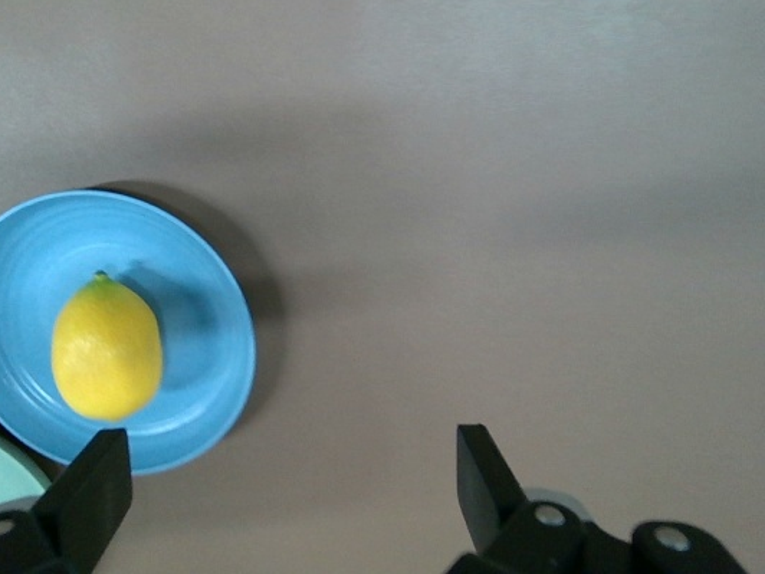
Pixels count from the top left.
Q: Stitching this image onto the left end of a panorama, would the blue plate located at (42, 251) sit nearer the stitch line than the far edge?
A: no
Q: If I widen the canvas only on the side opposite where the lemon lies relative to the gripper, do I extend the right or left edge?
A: right
